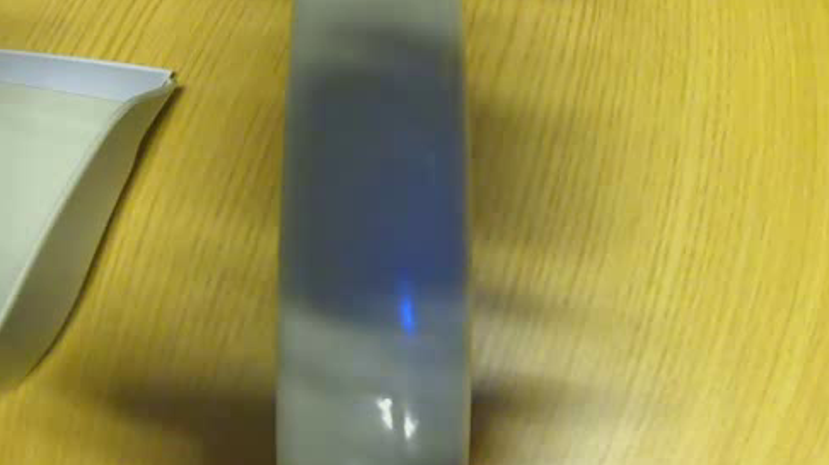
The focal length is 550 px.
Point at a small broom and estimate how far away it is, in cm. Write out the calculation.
Position in the image: (371, 271)
Edges: (277, 409), (469, 409)
Apparent span = 469 - 277 = 192 px
Real span: about 3.7 cm
Depth = focal length * real span / apparent span = 550 * 3.7 / 192 = 10.6 cm
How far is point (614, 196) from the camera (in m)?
0.135
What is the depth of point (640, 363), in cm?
13.1
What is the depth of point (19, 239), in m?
0.151
